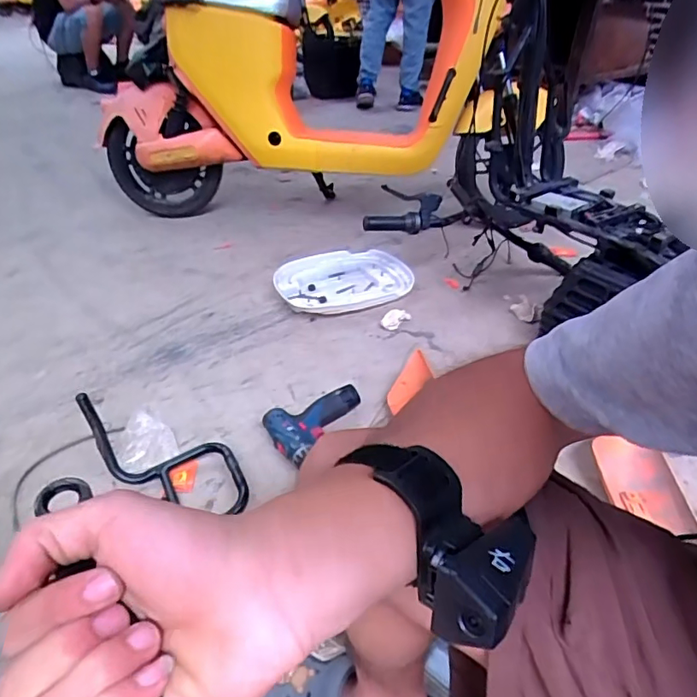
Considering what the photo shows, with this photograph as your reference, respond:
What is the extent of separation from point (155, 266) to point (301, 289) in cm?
49.5

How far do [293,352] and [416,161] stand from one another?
807 millimetres

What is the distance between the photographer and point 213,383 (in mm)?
1103

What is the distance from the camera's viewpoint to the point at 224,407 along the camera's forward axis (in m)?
1.04

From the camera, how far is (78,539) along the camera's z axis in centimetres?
20.5

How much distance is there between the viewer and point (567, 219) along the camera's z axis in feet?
3.54

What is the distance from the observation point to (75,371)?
112.0 centimetres

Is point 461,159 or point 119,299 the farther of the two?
point 461,159

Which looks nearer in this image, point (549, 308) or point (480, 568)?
point (480, 568)

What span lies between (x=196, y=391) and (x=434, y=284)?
713 millimetres

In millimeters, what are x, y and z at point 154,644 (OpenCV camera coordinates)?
(-72, 110, 193)

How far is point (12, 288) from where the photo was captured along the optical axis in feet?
4.49

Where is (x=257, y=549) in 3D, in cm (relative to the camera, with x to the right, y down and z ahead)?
(-3.6, 8.0, 20.8)

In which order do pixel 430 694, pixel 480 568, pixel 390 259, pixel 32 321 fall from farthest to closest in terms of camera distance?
pixel 390 259 > pixel 32 321 > pixel 430 694 > pixel 480 568

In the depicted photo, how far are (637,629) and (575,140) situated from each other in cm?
227.5

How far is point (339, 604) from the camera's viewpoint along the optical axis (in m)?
0.21

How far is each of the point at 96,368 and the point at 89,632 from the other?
103.2 centimetres

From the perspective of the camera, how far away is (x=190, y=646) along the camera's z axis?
19.2 centimetres

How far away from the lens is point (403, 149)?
158.6cm

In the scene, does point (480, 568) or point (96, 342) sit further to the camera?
point (96, 342)

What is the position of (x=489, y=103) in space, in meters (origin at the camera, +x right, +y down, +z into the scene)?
(0.422, -0.735, 1.563)

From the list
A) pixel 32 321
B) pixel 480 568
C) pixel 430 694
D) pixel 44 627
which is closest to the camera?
pixel 44 627

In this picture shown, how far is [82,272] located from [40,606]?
146.8 cm
